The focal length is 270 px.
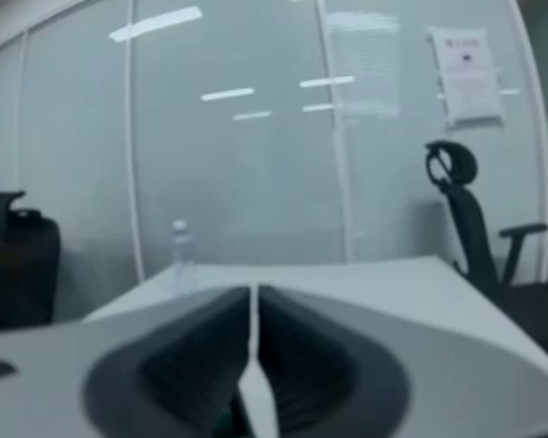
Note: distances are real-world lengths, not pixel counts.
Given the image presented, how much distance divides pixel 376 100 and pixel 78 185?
67.89 inches

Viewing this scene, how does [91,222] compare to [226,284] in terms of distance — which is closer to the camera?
[226,284]

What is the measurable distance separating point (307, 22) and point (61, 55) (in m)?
1.64

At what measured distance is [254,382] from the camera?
45.5 centimetres

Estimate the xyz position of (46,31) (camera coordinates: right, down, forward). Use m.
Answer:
(-1.677, -1.292, 1.228)

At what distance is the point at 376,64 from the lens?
1.05 metres

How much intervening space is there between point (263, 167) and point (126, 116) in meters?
0.82

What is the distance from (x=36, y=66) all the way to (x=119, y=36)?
0.83 meters

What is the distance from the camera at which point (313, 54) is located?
107.5cm

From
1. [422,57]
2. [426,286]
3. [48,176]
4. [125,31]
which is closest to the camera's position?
[426,286]

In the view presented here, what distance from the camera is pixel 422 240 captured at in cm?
118.0

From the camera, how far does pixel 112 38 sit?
1.18m

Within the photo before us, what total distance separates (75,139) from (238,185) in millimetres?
1097

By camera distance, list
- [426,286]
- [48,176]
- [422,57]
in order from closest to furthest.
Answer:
[426,286], [422,57], [48,176]

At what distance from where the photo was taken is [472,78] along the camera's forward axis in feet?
3.27

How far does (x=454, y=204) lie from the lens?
972 millimetres

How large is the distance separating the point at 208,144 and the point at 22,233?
860 millimetres

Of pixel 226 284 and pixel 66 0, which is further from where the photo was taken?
pixel 66 0

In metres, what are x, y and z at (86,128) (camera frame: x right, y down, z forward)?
(-1.129, -0.498, 1.304)

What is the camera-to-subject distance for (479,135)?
1054 millimetres

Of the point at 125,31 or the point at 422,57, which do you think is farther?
the point at 125,31

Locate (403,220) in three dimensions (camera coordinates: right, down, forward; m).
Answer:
(0.590, 0.023, 1.175)

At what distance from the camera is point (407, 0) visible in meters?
0.96
